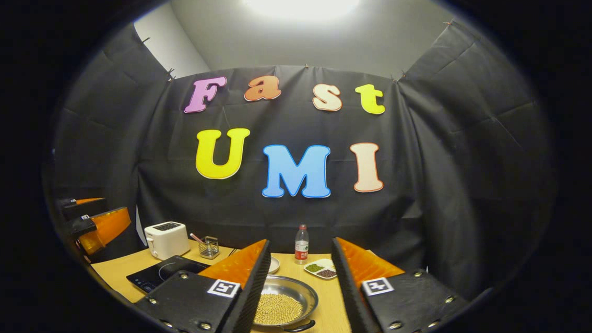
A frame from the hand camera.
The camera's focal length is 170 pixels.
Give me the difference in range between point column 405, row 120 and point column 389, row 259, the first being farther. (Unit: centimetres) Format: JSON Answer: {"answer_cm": 13.6}
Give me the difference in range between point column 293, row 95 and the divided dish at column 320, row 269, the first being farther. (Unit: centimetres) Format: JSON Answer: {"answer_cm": 39.1}
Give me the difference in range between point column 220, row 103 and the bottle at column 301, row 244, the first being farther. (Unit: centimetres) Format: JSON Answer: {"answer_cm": 27.6}
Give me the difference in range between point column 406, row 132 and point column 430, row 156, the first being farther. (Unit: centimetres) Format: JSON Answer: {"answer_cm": 14.4}
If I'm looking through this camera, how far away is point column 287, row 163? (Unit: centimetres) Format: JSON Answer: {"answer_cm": 85.3}
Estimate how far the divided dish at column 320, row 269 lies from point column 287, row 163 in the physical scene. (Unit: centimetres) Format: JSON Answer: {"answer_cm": 59.4}
